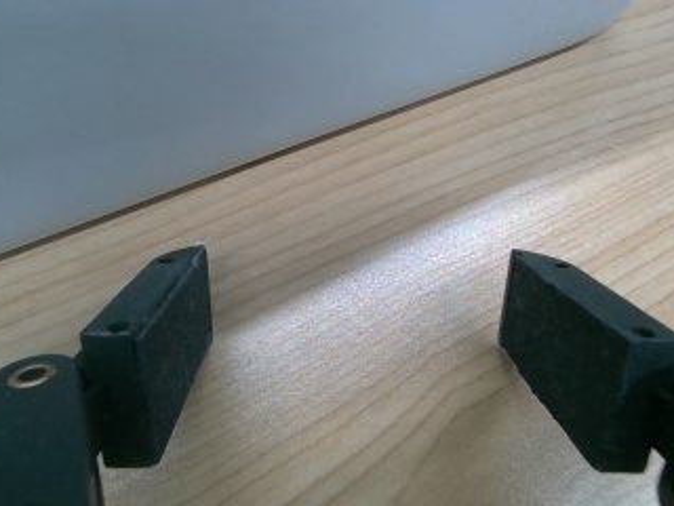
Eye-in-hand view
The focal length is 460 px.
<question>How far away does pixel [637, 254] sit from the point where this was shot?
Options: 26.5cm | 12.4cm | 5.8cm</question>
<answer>12.4cm</answer>
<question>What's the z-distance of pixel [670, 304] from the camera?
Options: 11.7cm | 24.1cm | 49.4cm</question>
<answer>11.7cm</answer>
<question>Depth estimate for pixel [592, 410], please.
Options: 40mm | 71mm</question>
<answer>71mm</answer>
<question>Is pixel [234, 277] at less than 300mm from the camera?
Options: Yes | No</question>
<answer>Yes</answer>
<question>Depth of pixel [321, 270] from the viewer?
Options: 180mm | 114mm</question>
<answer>114mm</answer>
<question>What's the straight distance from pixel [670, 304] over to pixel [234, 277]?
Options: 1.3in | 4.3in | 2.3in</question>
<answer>4.3in</answer>
